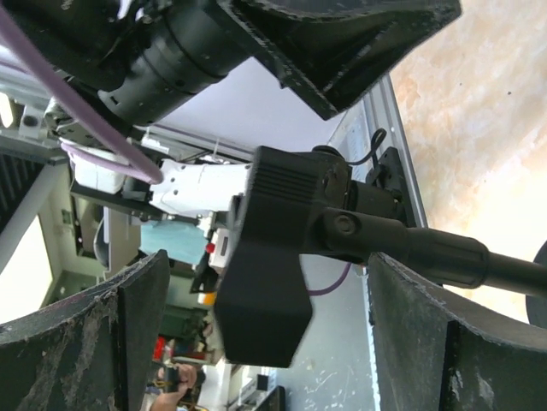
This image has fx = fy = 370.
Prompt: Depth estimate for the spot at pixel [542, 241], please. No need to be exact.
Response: The estimated depth of the spot at pixel [542, 241] from the camera is 26 cm.

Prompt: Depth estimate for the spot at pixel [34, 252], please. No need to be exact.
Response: The estimated depth of the spot at pixel [34, 252] from the camera is 429 cm.

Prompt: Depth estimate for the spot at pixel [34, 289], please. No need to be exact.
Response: The estimated depth of the spot at pixel [34, 289] from the camera is 441 cm.

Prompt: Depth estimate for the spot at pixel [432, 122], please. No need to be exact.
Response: The estimated depth of the spot at pixel [432, 122] from the camera is 43 cm.

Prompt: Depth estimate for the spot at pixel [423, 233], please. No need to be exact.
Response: The estimated depth of the spot at pixel [423, 233] from the camera is 16 cm.

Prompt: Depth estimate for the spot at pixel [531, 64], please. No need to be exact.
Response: The estimated depth of the spot at pixel [531, 64] from the camera is 31 cm.

